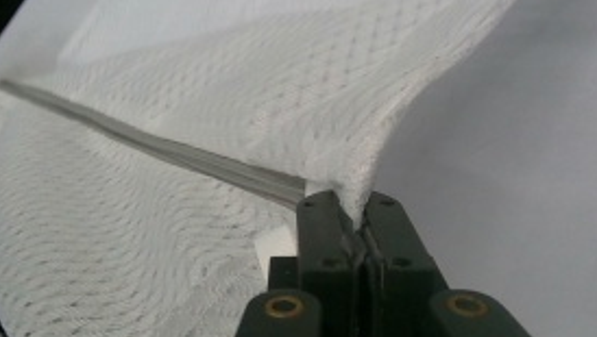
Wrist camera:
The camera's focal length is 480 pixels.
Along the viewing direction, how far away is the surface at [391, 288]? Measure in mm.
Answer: 75
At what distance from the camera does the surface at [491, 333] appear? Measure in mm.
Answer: 62
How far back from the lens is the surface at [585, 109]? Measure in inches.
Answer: 6.1
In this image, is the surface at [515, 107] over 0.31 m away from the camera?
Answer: no
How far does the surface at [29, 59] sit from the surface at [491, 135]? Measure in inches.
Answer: 17.2
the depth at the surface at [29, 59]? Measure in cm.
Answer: 45.1
